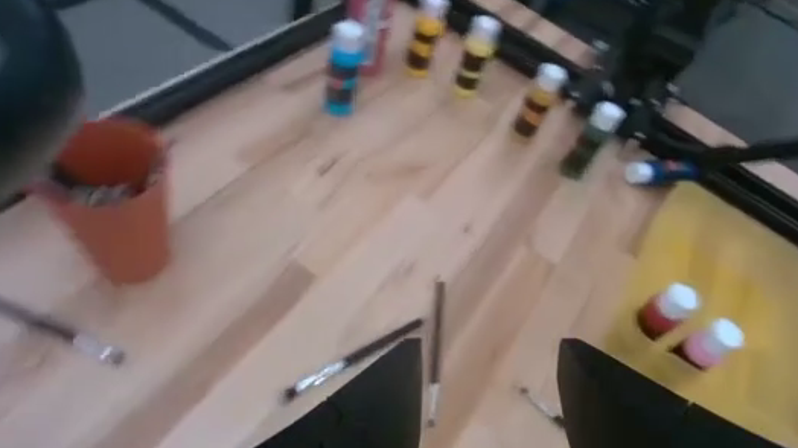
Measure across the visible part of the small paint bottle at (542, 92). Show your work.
Real size ≈ 9.6 cm
Endpoints: (520, 137), (556, 66)
Size in the image = √((556 − 520)² + (137 − 66)²) = 80 px
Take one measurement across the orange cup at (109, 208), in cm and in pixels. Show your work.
Real size ≈ 7.6 cm
Endpoints: (75, 237), (165, 162)
Size in the image = √((165 − 75)² + (237 − 162)²) = 117 px
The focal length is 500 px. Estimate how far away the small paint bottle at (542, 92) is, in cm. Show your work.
Distance = focal length × real size / size in the image = 500 × 9.6 / 80 = 60.0 cm
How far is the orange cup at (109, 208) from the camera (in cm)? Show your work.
Distance = focal length × real size / size in the image = 500 × 7.6 / 117 = 32.5 cm
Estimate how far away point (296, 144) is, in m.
0.523
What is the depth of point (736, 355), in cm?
54.7
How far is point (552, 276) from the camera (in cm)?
53.0
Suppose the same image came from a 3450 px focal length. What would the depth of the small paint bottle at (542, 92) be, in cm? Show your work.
Distance = focal length × real size / size in the image = 3450 × 9.6 / 80 = 414.0 cm
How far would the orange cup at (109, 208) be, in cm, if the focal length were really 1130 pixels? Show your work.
Distance = focal length × real size / size in the image = 1130 × 7.6 / 117 = 73.4 cm
